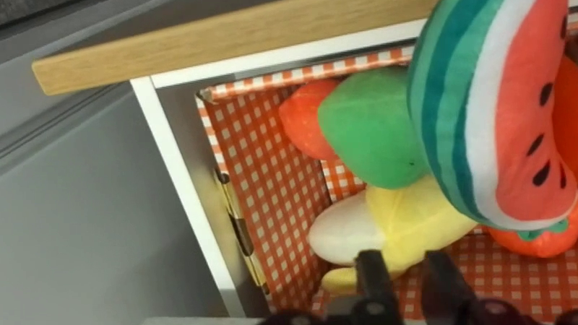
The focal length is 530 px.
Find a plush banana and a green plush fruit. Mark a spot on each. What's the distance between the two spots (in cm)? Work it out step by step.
Plush banana: pixel (416, 220), depth ≈ 31.8 cm
Green plush fruit: pixel (373, 127), depth ≈ 26.1 cm
Gap in the image plane ≈ 5.7 cm
Depth gap = 31.8 − 26.1 = 5.7 cm
Straight-line distance = √(gap in the image plane² + depth gap²) = √(5.7² + 5.7²) = 8.1 cm
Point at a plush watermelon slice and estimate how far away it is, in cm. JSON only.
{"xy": [499, 102], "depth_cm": 16.8}
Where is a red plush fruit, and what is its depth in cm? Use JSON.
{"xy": [311, 120], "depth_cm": 30.4}
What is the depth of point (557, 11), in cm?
16.1
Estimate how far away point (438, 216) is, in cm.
31.6
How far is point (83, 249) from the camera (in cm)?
38.8
